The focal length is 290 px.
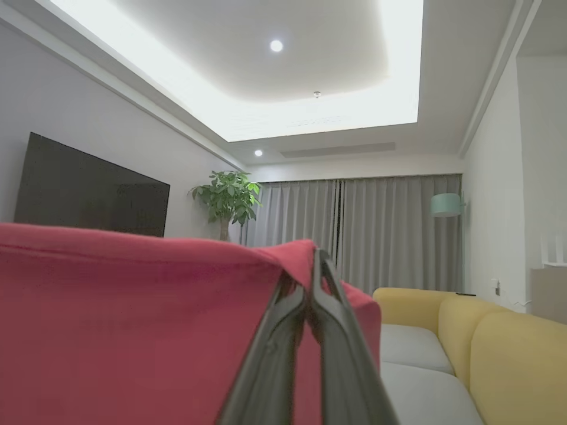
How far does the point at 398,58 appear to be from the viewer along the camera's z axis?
2.36 m

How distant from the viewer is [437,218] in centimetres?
341.0

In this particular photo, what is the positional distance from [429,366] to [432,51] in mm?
2054

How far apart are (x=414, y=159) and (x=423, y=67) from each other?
1.61 metres

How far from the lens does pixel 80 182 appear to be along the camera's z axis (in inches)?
91.02

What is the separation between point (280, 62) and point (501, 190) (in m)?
2.03

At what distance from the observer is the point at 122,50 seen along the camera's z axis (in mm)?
2538

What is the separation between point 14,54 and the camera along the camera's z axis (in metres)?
2.06

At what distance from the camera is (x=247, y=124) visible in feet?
12.16

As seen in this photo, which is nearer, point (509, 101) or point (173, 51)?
point (509, 101)

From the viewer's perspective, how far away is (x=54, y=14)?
2076mm

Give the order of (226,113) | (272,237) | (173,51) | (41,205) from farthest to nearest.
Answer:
1. (272,237)
2. (226,113)
3. (173,51)
4. (41,205)

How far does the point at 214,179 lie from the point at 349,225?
1.82 meters

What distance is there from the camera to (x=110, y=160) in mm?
2611

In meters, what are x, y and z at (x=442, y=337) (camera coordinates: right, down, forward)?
(1.150, 0.903, 1.947)

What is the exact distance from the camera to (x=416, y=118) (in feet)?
9.43

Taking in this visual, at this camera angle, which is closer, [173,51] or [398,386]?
[398,386]

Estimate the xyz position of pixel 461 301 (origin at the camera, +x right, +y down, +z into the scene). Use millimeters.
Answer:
(1185, 590, 1802)

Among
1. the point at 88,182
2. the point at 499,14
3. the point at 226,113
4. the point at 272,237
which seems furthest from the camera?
the point at 272,237

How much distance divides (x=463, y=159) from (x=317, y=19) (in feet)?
7.91

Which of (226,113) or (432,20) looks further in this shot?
(226,113)

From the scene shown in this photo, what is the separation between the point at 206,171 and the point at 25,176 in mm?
1915

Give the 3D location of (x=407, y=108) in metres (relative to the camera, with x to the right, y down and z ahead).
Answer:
(1.235, -1.041, 2.892)
